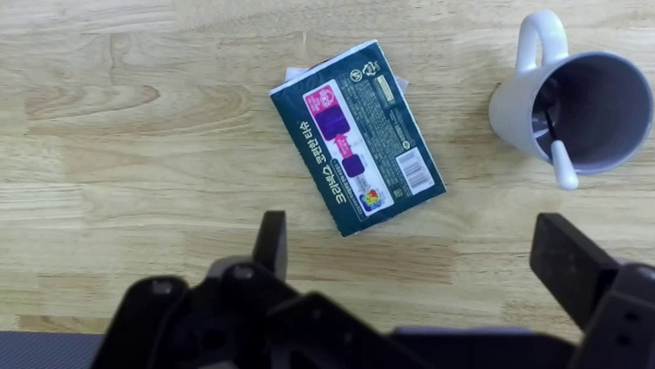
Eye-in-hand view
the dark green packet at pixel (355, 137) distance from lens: 42.5 cm
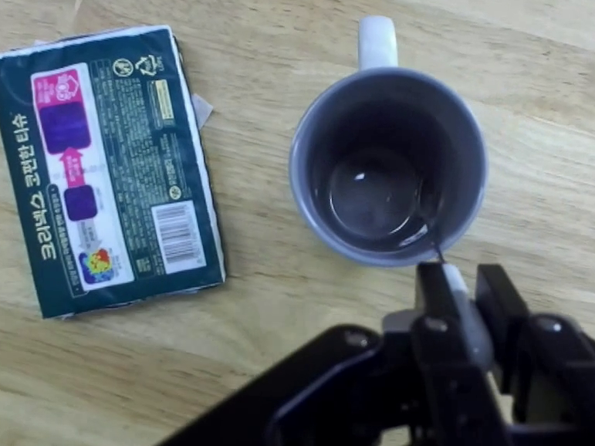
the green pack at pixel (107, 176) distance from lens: 34.5 cm
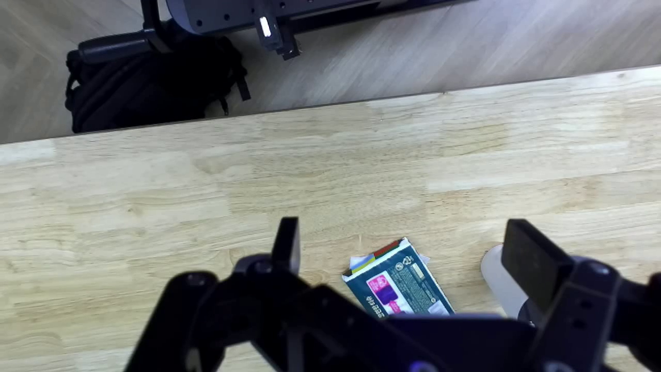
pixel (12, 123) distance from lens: 130.7 cm
